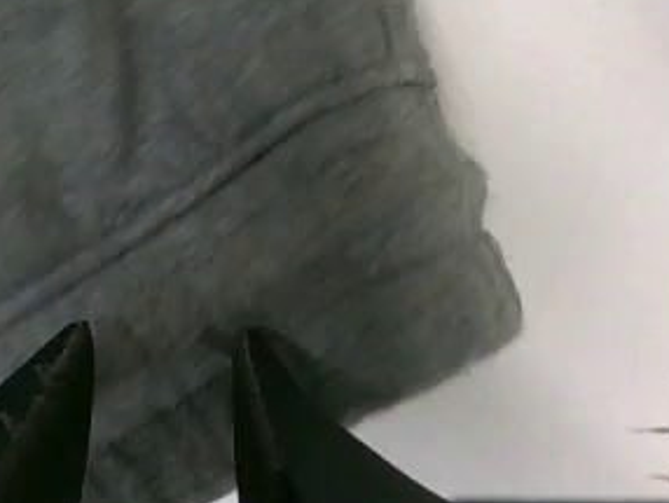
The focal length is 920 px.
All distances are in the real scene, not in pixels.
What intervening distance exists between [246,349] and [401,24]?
7.6 cm

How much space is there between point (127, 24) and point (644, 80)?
0.110 m

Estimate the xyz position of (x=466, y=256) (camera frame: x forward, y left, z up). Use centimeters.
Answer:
(18.2, -2.5, -0.1)

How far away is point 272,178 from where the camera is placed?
176 millimetres

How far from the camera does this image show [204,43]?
17.1cm

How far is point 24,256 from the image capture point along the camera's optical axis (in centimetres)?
17.5

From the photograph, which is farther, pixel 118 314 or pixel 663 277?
pixel 663 277

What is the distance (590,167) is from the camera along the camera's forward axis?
0.208 metres

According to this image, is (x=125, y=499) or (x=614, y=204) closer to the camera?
(x=125, y=499)

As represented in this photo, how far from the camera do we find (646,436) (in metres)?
0.231

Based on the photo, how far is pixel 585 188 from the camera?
209 mm

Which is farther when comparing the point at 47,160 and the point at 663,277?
the point at 663,277

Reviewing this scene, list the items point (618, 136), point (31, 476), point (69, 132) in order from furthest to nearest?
1. point (618, 136)
2. point (69, 132)
3. point (31, 476)

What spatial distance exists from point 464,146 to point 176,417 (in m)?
0.082

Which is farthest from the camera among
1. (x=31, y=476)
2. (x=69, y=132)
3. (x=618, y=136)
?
(x=618, y=136)

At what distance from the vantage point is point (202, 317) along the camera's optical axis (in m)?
0.177

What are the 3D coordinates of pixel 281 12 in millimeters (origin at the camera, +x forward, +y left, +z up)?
(172, 10, 45)

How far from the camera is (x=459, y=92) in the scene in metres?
0.196

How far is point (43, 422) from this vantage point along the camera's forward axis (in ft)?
0.351

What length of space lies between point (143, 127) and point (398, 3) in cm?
5.4

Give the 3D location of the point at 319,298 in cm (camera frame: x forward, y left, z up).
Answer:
(17.8, 0.3, -0.9)

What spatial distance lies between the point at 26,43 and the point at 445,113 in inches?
3.40

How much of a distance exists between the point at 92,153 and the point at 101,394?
4.7cm
